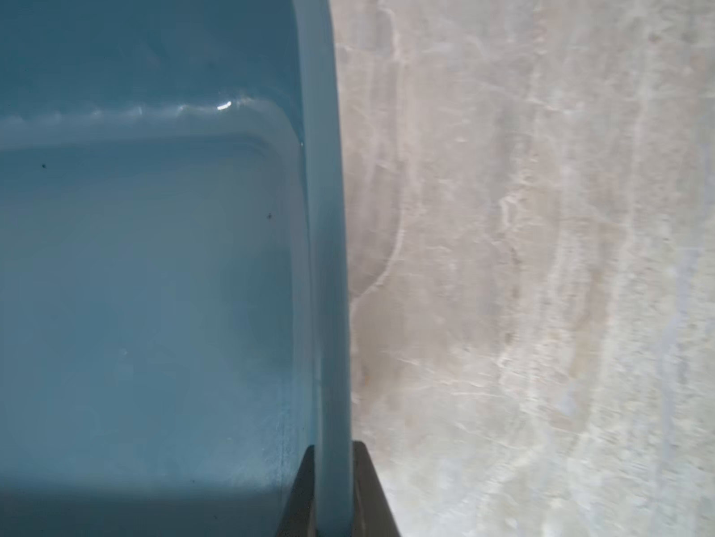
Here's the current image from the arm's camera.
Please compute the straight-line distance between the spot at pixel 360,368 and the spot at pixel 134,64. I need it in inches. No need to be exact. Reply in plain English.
As the crow flies, the spot at pixel 360,368 to the spot at pixel 134,64 is 6 inches.

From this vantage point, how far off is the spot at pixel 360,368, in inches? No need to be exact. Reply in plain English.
Relative to the camera, the spot at pixel 360,368 sits at a depth of 6 inches.

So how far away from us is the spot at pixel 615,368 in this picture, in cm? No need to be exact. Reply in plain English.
From where the picture was taken, the spot at pixel 615,368 is about 14 centimeters away.

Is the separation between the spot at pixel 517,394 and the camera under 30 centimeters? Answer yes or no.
Yes.

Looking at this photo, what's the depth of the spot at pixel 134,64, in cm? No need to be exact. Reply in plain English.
In this image, the depth of the spot at pixel 134,64 is roughly 12 centimeters.

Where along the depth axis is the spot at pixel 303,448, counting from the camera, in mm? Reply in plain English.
The spot at pixel 303,448 has a depth from the camera of 130 millimeters.

